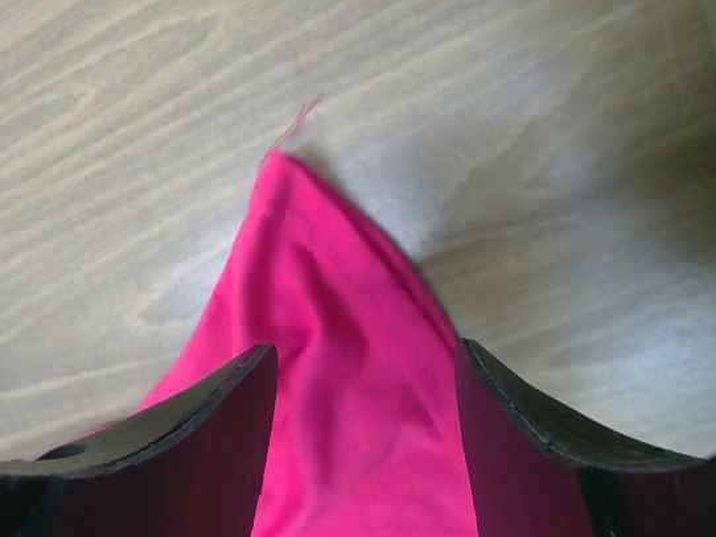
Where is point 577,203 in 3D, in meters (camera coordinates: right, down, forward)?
(0.076, -0.022, 0.178)

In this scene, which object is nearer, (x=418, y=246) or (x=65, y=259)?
(x=418, y=246)

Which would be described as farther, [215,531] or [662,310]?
[662,310]

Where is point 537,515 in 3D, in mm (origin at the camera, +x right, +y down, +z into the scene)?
(25, 34, 70)

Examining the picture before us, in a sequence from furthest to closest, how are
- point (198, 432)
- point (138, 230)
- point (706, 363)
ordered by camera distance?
1. point (138, 230)
2. point (706, 363)
3. point (198, 432)

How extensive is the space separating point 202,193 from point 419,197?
9.0 centimetres

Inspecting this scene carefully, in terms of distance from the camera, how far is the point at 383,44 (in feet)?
0.618

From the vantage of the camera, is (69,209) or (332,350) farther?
(69,209)

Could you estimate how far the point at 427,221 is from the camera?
194mm

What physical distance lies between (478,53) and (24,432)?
0.279 metres

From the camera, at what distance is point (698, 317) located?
173 millimetres

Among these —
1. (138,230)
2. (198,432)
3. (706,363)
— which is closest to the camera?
(198,432)

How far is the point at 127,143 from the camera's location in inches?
8.83

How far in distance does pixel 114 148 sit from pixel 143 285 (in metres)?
0.059

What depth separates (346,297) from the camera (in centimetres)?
20.5

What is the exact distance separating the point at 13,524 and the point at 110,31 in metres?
0.220

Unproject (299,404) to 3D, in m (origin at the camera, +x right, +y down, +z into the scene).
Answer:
(-0.025, 0.058, 0.221)

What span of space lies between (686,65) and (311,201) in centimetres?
13.5

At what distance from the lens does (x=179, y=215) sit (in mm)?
223

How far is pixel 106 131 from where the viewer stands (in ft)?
0.742

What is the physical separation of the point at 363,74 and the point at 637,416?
0.526ft

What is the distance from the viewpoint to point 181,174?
0.219 meters

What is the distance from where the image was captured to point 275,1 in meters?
0.198
